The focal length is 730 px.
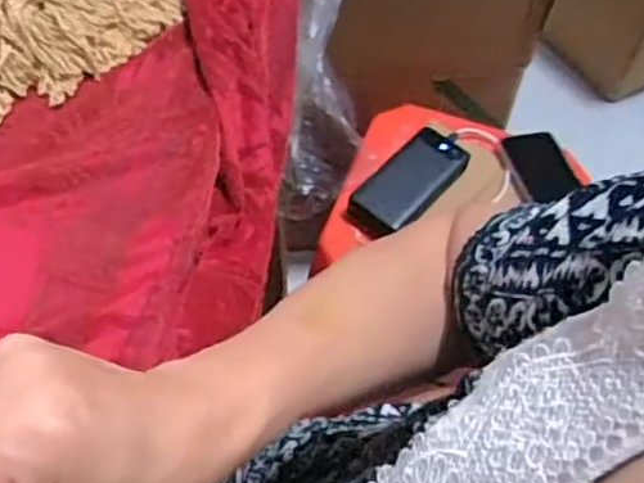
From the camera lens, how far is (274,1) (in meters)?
0.580

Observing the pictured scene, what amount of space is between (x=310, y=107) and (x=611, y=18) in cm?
89.6

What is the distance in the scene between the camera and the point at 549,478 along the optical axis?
0.252 meters

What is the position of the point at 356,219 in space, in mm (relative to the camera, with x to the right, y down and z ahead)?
(41, -27, 860)

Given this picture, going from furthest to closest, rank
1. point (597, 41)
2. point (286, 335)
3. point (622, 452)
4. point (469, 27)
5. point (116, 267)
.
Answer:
point (597, 41) → point (469, 27) → point (116, 267) → point (286, 335) → point (622, 452)

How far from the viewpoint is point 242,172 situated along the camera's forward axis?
495 mm

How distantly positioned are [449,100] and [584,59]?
0.609 m

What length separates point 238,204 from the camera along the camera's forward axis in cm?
48.7

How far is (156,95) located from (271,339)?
0.770ft

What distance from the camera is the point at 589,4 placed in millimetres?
1411

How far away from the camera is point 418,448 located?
315 mm

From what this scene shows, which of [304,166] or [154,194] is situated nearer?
[154,194]

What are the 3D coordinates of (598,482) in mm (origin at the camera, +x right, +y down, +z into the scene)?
(91, 79, 238)

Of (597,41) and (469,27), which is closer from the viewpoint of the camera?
(469,27)

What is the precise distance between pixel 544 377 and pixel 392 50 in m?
0.807

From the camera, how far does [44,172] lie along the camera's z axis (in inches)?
18.16

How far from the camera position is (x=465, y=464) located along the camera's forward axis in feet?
0.944

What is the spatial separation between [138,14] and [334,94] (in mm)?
374

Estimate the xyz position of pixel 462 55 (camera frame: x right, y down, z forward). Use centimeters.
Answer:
(20.1, -26.7, 104.3)

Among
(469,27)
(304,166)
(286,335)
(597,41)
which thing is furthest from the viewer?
(597,41)

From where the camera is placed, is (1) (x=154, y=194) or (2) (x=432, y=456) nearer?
(2) (x=432, y=456)

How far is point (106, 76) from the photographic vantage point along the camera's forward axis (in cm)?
50.6

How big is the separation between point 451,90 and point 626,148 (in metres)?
0.943
